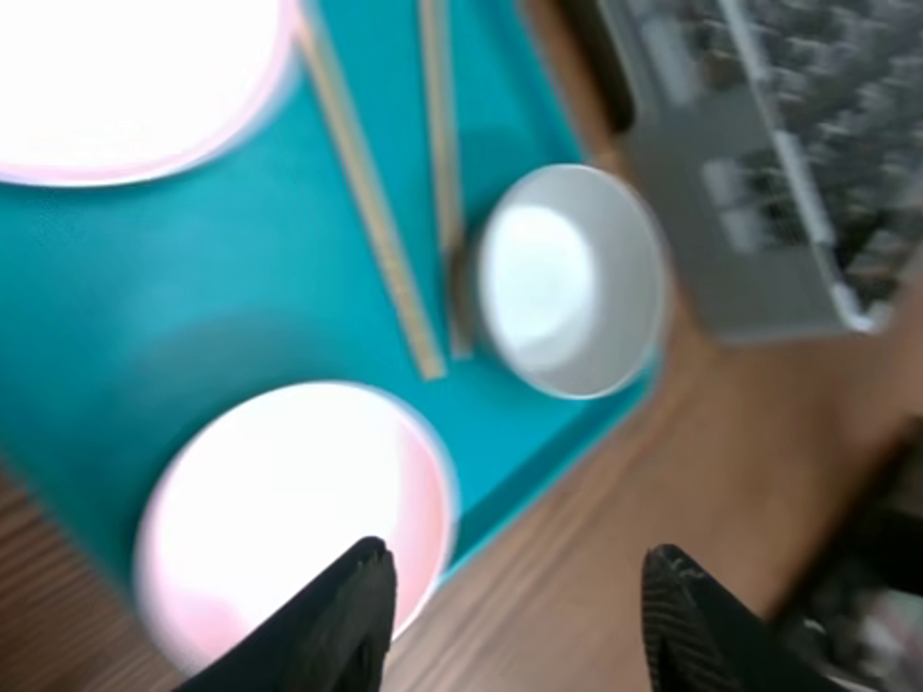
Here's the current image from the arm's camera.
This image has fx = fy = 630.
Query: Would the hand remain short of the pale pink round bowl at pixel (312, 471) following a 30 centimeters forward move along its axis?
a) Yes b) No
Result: b) No
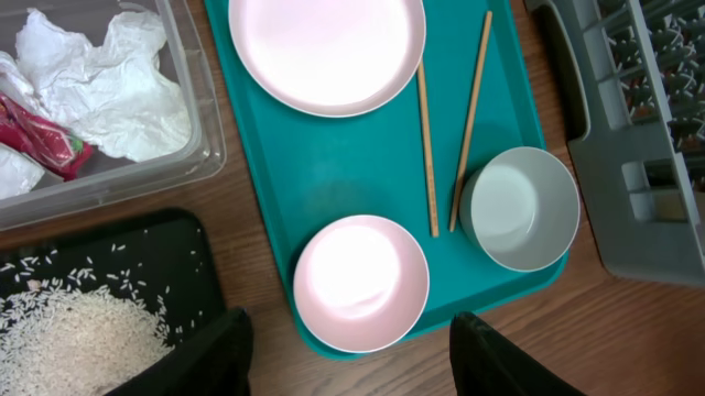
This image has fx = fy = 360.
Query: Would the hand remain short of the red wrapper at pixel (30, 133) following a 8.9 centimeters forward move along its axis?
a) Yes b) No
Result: a) Yes
